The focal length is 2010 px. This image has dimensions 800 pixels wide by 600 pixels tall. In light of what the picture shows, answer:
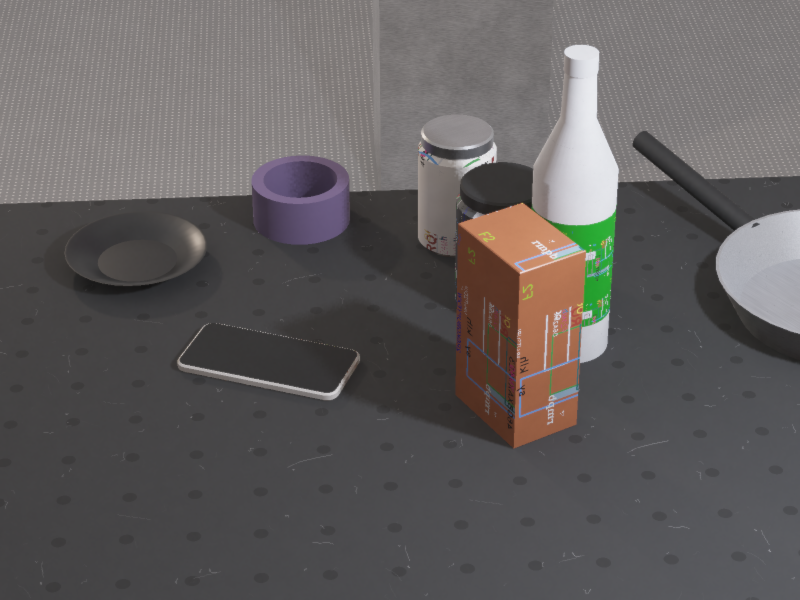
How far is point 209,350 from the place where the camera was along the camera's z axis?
1.869m

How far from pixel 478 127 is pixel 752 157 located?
184.3 centimetres

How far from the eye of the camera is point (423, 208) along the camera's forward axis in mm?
2005

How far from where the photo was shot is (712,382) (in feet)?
6.029

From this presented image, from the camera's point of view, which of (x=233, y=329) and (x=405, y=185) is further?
(x=405, y=185)

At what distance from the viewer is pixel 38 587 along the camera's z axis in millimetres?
1604

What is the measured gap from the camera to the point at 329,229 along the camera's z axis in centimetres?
204.5

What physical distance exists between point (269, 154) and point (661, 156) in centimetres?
176.7

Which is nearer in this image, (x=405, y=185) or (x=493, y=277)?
(x=493, y=277)

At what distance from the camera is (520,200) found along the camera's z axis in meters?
1.850

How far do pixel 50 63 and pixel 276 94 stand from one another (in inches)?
19.14

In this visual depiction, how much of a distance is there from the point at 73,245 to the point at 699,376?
0.637 m

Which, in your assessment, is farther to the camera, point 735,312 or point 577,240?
point 735,312

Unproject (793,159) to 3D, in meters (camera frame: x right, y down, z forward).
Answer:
(0.731, -0.261, 3.725)

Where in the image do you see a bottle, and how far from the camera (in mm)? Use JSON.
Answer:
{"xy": [581, 190], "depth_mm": 1762}

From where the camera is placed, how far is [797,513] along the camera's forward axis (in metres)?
1.679

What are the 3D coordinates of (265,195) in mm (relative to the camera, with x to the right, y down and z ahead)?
(-136, -106, 2031)

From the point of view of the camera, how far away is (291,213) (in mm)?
2023
